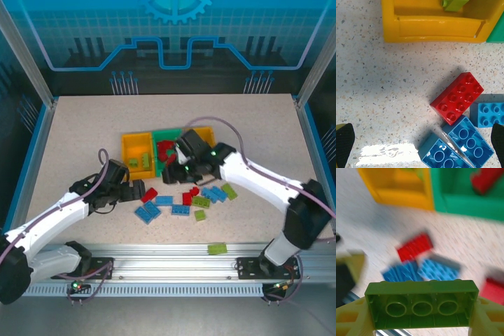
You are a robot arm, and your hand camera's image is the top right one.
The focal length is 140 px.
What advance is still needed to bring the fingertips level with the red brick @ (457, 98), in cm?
7.5cm

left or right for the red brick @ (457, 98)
right

